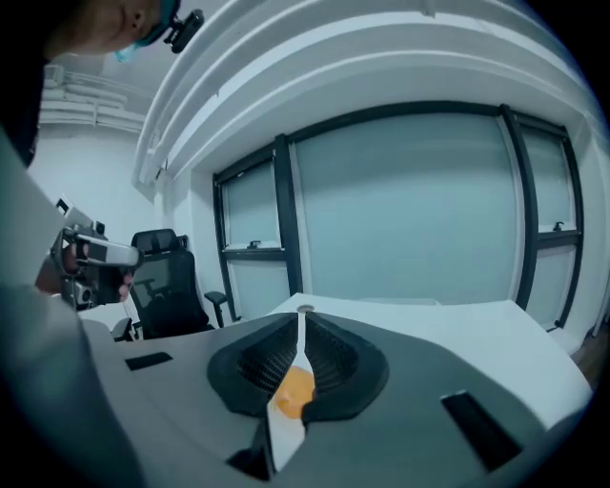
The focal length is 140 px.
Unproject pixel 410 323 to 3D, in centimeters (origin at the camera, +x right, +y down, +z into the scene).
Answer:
(32.9, 25.5, 35.3)

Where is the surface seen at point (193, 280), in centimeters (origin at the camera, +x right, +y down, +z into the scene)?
(-82.4, 28.8, 89.0)

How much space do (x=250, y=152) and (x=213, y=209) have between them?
2.612 ft

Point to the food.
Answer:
(293, 391)

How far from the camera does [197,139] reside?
106.7 cm

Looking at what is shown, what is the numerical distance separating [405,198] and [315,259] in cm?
75.3

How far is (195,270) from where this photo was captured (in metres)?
1.297

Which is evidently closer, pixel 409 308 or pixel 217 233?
pixel 409 308

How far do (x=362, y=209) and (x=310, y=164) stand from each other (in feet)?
1.718

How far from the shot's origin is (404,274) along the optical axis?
823 mm

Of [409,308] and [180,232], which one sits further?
[180,232]

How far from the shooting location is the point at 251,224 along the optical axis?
137.2 cm

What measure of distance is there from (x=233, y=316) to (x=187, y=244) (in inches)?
41.19

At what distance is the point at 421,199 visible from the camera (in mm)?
730

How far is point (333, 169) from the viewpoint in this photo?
95.6 cm

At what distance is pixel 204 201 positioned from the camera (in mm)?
1418

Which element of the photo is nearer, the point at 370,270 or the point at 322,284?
the point at 370,270

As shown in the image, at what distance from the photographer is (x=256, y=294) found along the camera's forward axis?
1.414 metres
